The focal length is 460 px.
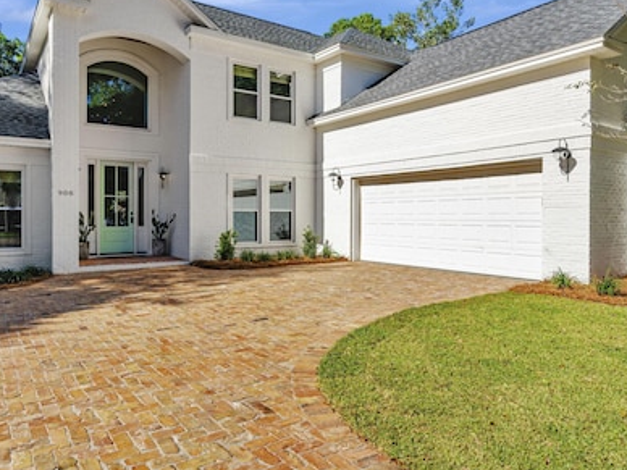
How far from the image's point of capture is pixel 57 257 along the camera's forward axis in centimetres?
1035

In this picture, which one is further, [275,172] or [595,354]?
[275,172]

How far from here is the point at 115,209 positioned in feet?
42.6

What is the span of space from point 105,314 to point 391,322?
13.3ft

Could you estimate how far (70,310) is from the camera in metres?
6.75

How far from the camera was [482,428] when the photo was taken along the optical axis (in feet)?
10.8

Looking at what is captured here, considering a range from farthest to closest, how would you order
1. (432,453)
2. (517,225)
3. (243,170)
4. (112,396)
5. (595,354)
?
(243,170)
(517,225)
(595,354)
(112,396)
(432,453)

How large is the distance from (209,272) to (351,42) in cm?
883

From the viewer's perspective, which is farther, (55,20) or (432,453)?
(55,20)

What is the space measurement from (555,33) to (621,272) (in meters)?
5.19

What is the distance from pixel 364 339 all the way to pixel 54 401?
3180mm

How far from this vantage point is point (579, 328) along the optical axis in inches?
233

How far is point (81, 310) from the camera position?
6.76 meters

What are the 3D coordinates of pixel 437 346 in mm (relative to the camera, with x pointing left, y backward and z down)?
(-1302, -5116, 1183)

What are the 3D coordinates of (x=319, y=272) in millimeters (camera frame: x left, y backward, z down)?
(-96, -11185, 872)

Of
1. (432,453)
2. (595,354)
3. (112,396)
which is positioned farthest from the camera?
(595,354)

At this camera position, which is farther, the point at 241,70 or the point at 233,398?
the point at 241,70

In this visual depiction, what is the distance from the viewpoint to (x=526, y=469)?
9.21ft

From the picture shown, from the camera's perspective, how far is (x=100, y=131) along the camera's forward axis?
12.5 metres

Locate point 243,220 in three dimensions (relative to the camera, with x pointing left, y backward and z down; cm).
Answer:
(210, -1345, -45)

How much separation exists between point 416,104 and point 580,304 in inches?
254

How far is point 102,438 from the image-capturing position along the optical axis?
309 cm

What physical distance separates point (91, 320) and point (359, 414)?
4318 mm
